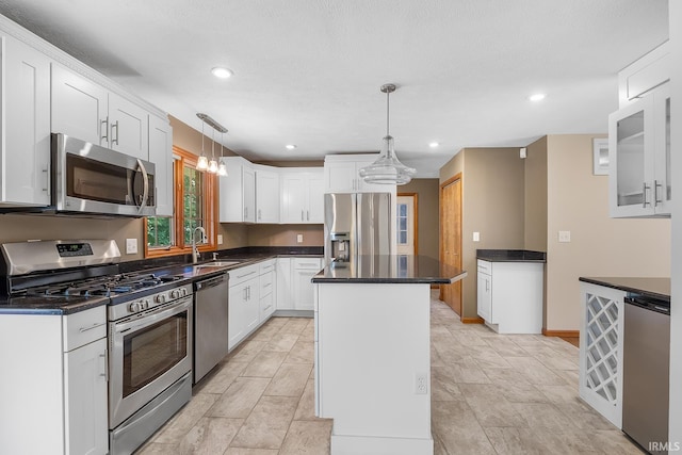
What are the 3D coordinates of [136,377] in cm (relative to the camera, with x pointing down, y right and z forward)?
(88, -119, 192)

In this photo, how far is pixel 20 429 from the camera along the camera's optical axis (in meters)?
1.53

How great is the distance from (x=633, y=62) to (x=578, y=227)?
2.12 metres

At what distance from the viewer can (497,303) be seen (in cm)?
404

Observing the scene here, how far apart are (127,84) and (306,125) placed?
1.65 metres

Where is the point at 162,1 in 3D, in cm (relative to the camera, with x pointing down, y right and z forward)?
(-113, -90, 165)

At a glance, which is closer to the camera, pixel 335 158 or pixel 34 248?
pixel 34 248

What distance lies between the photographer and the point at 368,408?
1932mm

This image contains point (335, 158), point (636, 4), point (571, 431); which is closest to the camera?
point (636, 4)

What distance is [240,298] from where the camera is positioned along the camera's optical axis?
350 centimetres

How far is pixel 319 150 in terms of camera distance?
4742 mm

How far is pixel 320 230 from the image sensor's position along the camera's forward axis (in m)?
5.45

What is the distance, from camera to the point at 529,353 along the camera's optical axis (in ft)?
11.1

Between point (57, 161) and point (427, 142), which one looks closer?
point (57, 161)

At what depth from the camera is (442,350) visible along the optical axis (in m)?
3.50

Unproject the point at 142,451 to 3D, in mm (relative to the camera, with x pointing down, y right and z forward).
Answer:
(1301, -1156, 1916)

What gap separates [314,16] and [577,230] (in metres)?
3.73

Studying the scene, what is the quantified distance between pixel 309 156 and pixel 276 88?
2401 millimetres

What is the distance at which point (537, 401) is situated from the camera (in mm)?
2449

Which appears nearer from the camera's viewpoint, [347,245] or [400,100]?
[400,100]

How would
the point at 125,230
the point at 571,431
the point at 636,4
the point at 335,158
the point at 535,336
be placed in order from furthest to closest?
1. the point at 335,158
2. the point at 535,336
3. the point at 125,230
4. the point at 571,431
5. the point at 636,4

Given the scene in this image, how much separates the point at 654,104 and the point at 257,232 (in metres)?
4.83

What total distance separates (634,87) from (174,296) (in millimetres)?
3361
